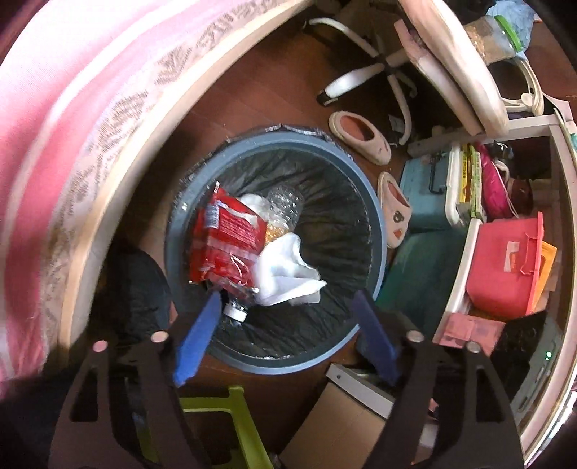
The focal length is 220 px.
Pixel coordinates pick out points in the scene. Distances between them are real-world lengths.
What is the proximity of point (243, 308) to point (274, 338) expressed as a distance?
0.208 feet

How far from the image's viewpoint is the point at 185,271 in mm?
191

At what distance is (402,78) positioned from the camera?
25.56 inches

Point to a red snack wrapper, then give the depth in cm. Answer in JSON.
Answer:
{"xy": [224, 242], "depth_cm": 24.0}

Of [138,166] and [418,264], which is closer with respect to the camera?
[138,166]

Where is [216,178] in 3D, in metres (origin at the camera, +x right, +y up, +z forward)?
(-0.064, 0.052, 0.192)

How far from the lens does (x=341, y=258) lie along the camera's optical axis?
13.43 inches

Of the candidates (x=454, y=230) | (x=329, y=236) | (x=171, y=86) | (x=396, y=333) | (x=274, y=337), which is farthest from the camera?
(x=454, y=230)

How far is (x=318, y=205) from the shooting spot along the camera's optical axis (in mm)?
340

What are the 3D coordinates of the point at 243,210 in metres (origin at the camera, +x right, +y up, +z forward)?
(-0.053, 0.030, 0.267)

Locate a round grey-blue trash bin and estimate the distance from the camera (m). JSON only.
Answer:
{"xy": [375, 224], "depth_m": 0.283}

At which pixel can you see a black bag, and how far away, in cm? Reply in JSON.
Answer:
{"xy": [332, 231], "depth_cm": 34.8}

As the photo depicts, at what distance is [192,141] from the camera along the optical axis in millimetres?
434

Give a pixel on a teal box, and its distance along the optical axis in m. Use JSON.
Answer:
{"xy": [426, 195], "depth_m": 0.629}

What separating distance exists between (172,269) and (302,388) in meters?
0.653

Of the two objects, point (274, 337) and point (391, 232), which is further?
point (391, 232)

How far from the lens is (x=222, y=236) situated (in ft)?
0.773

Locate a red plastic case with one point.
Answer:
(505, 267)

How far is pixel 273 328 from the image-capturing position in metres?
0.306

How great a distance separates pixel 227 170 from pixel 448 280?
632mm

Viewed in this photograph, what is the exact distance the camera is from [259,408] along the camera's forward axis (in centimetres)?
53.1

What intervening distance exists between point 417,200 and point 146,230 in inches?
31.32
